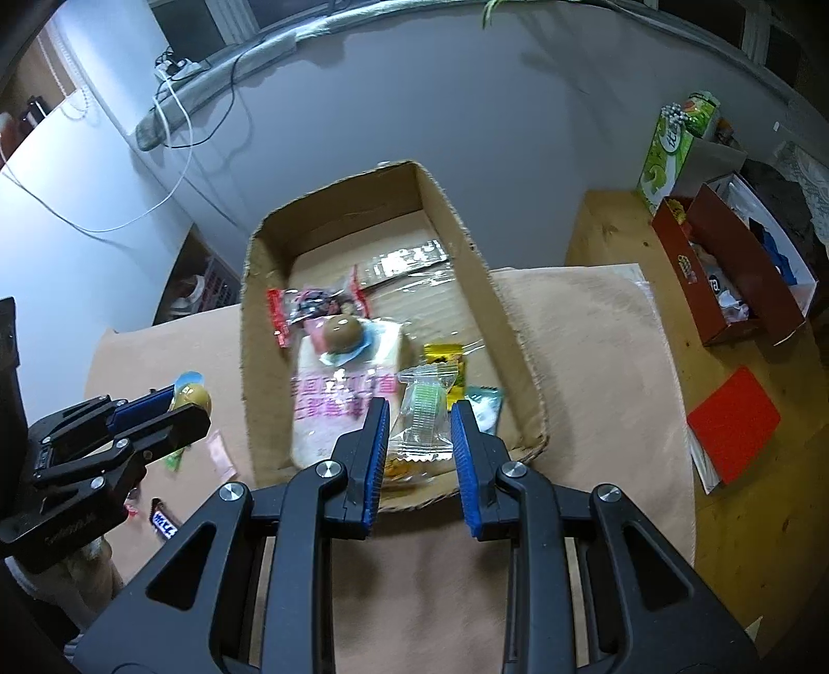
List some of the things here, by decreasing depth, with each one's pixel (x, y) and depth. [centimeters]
cardboard box: [314, 239], 30.3 cm
yellow candy packet: [433, 353], 21.8 cm

